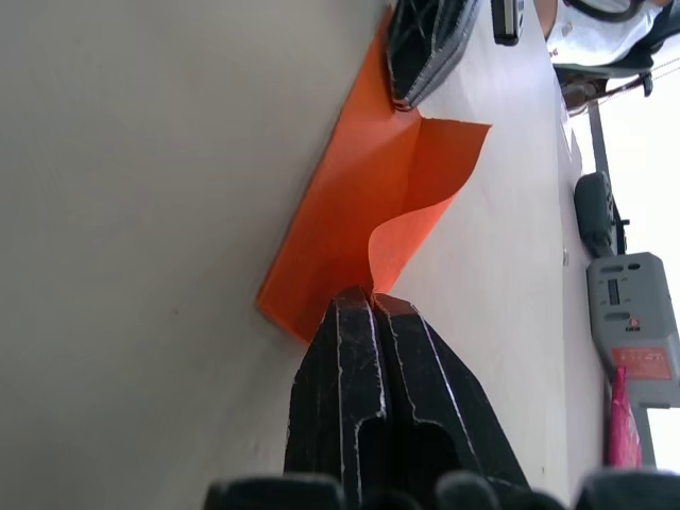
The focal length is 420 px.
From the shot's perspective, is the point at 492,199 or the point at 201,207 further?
the point at 492,199

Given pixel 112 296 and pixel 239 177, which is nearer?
pixel 112 296

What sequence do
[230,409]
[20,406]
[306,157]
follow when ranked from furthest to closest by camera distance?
[306,157] → [230,409] → [20,406]

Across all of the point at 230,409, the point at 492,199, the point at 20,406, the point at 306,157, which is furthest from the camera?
the point at 492,199

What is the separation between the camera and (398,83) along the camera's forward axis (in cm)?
15.0

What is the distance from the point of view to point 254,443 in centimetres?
8.7

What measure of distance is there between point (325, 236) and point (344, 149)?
32mm

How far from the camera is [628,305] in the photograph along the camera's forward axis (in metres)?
0.449

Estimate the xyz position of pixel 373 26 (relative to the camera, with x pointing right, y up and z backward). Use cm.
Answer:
(1.2, 8.4, -15.4)

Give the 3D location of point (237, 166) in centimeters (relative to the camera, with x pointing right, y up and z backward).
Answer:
(-2.4, 2.0, -9.7)

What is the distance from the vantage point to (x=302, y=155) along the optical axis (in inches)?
4.47

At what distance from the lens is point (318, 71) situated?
126 millimetres

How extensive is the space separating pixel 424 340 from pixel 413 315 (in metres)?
0.012

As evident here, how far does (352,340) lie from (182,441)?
0.120ft

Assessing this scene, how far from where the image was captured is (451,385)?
0.064 m

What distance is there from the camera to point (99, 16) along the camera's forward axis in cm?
7.7

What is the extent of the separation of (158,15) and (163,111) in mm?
21

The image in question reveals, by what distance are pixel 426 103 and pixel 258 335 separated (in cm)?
12.7

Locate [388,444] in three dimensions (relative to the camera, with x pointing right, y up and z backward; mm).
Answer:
(7, -27, -59)

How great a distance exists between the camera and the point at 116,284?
0.240ft

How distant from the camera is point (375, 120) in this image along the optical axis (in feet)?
0.464

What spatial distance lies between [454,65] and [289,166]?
94 millimetres
